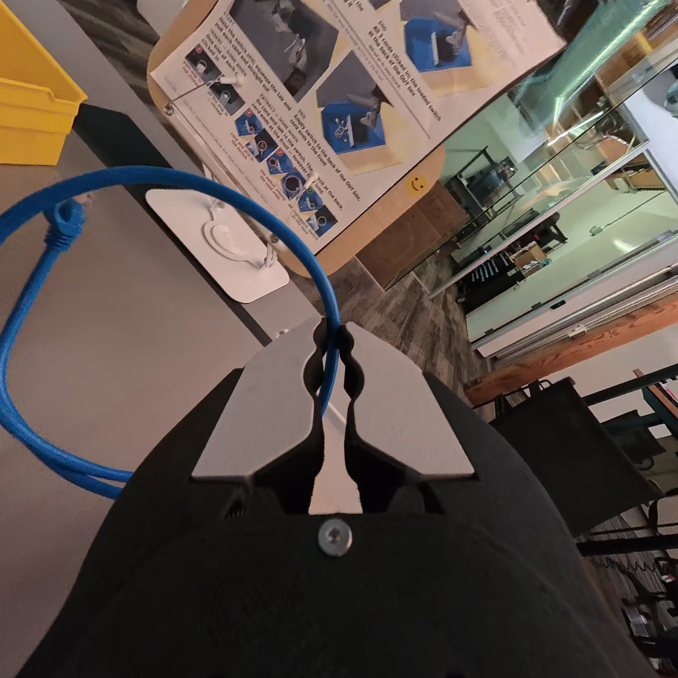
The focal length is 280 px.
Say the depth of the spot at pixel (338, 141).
It's 33.7 centimetres away.
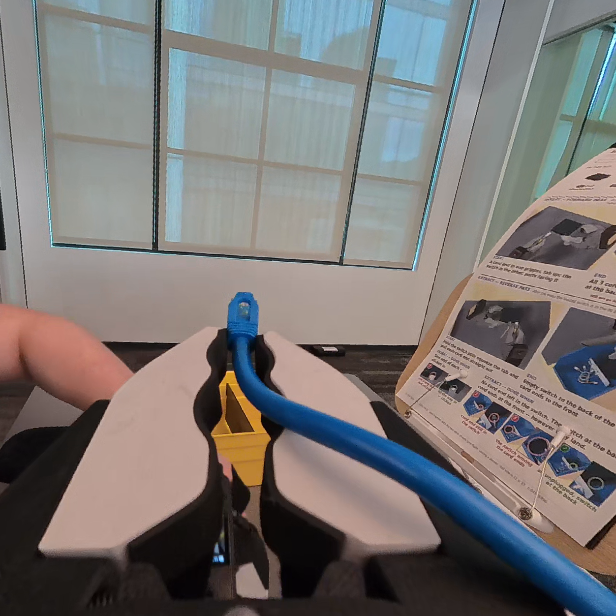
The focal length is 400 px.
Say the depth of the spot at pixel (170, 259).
It's 290.2 centimetres away.
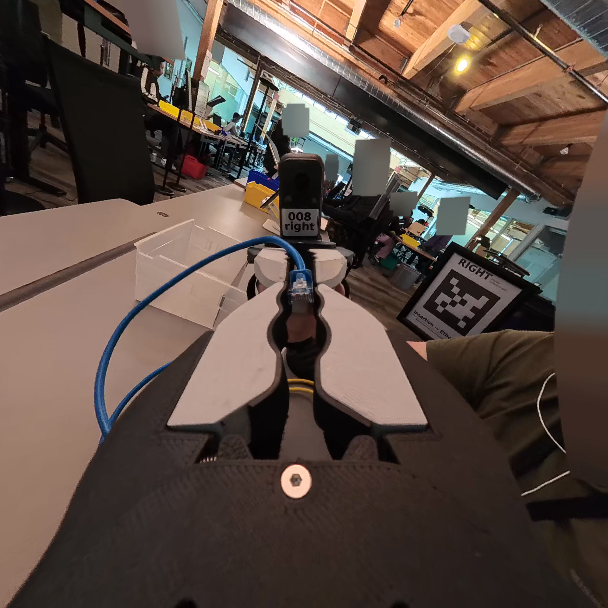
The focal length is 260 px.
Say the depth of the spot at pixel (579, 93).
It's 349.9 centimetres away.
